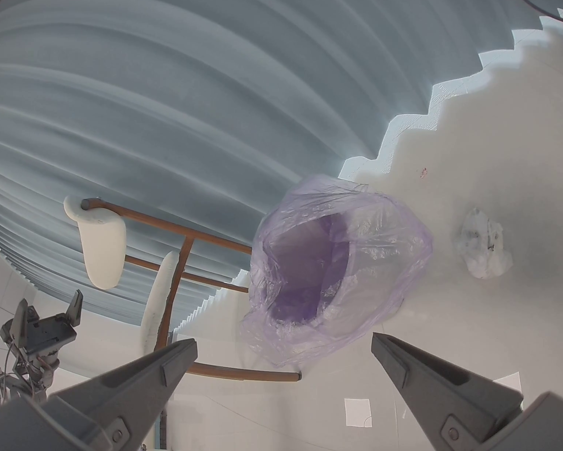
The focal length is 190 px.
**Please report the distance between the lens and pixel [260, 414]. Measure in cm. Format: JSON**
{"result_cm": 45.0}

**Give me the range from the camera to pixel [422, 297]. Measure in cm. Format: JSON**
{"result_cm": 30.6}

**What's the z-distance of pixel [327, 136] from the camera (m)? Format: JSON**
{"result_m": 0.566}

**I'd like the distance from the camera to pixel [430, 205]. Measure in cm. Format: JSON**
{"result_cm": 37.1}

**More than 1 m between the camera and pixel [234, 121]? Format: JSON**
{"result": false}

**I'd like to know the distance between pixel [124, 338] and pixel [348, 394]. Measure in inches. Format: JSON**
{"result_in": 121.0}

